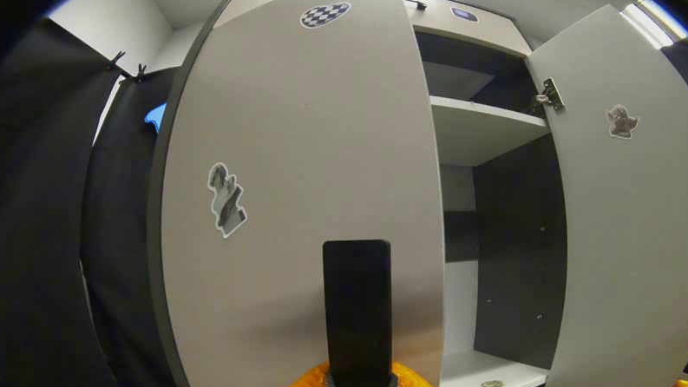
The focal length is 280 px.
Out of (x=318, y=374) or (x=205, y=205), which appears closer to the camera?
(x=318, y=374)

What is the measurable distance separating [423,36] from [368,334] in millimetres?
413

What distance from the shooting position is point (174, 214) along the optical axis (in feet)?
0.703

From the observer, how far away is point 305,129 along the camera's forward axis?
23.3 cm

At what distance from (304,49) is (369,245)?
250 mm

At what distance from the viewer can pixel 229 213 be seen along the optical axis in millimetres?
216

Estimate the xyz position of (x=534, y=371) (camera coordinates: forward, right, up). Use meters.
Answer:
(0.277, 0.309, -0.312)

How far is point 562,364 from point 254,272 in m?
0.427

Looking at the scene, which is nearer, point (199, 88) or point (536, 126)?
point (199, 88)

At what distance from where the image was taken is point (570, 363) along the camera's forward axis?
8.30 inches

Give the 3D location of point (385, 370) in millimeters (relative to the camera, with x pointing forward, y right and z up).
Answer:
(97, 17, -87)

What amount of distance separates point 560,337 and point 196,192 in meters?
0.487

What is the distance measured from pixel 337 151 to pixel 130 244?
67.6 centimetres

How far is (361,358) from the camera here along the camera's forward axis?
10.2 centimetres

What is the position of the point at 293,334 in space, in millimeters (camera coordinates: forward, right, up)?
(198, -44, -129)

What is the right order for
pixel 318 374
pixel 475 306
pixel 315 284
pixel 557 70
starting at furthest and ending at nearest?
pixel 475 306, pixel 557 70, pixel 315 284, pixel 318 374

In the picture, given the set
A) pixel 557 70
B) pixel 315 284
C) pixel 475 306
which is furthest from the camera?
pixel 475 306

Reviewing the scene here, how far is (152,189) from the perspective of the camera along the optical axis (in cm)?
21.7

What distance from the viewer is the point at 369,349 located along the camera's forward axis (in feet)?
0.338

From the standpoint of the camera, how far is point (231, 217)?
0.216 metres

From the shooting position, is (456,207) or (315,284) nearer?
(315,284)

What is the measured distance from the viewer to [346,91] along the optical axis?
24.3cm

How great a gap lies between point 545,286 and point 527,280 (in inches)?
1.81
